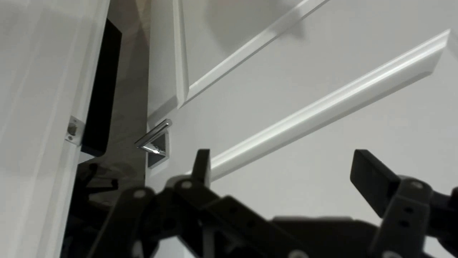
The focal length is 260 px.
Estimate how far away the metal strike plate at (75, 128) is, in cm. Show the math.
Real size ≈ 5.3 cm
Edges: (72, 143), (78, 119)
Apparent size = √((78 - 72)² + (143 - 119)²) = 25 px
Distance from the camera = focal length · real size / apparent size = 260 · 5.3 / 25 = 55.1 cm
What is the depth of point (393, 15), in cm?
37.6
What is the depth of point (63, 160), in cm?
48.0
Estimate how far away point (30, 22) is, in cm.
53.0
